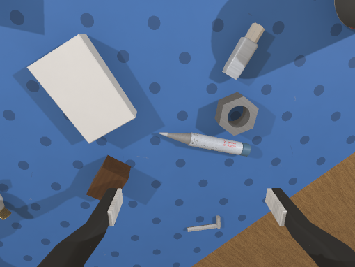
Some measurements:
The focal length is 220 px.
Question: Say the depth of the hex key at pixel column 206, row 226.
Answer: 0.311 m

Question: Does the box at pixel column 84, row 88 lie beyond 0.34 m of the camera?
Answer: no

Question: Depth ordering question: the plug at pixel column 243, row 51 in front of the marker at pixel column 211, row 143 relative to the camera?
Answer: yes

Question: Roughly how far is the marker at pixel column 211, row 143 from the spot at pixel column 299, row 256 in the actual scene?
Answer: 2.030 m

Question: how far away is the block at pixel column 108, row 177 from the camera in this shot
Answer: 0.239 m

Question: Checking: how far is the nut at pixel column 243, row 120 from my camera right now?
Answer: 0.242 m

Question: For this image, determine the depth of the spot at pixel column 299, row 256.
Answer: 1.752 m

